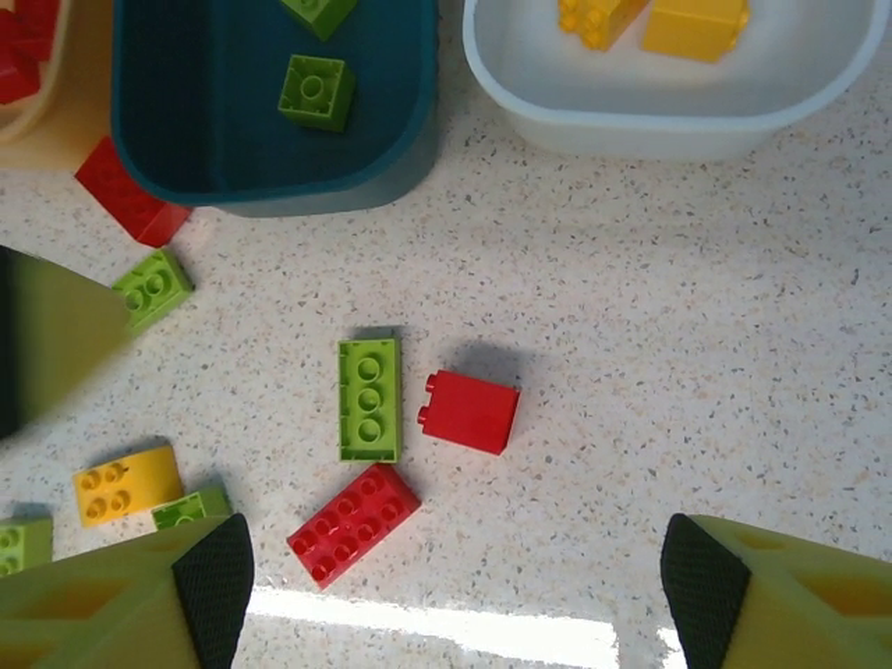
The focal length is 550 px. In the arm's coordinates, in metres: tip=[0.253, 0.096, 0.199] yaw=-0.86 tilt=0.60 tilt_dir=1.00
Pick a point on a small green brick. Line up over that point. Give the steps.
Small green brick: at (370, 361)
Going straight down, the gripper lands at: (525, 447)
Gap right in the image ≈ -0.081 m
Gap up in the image ≈ 0.046 m
Image right, in the arm's axes = (cos(yaw), sin(yaw)) = (cos(-0.86), sin(-0.86)) = (0.652, -0.758)
Image up, in the arm's axes = (-sin(yaw), cos(yaw)) = (0.758, 0.652)
Move = gap right × image right + gap up × image up = -0.081 × (0.652, -0.758) + 0.046 × (0.758, 0.652) = (-0.018, 0.091) m
New position = tip + move = (0.253, 0.096) + (-0.018, 0.091) = (0.235, 0.187) m
Distance to move = √((-0.018)² + 0.091²) = 0.093 m
Lined up before moving (within 0.02 m)? 0.093 ≥ 0.02, so no
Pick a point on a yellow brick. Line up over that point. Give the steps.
Yellow brick: at (141, 481)
Going straight down, the gripper lands at: (525, 447)
Gap right in the image ≈ -0.213 m
Gap up in the image ≈ -0.020 m
Image right, in the arm's axes = (cos(yaw), sin(yaw)) = (cos(-0.86), sin(-0.86)) = (0.652, -0.758)
Image up, in the arm's axes = (-sin(yaw), cos(yaw)) = (0.758, 0.652)
Move = gap right × image right + gap up × image up = -0.213 × (0.652, -0.758) + (-0.020) × (0.758, 0.652) = (-0.154, 0.148) m
New position = tip + move = (0.253, 0.096) + (-0.154, 0.148) = (0.099, 0.244) m
Distance to move = √((-0.154)² + 0.148²) = 0.214 m
Lined up before moving (within 0.02 m)? 0.214 ≥ 0.02, so no
